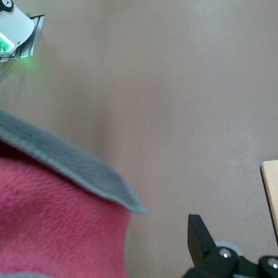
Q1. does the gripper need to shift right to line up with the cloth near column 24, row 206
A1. nope

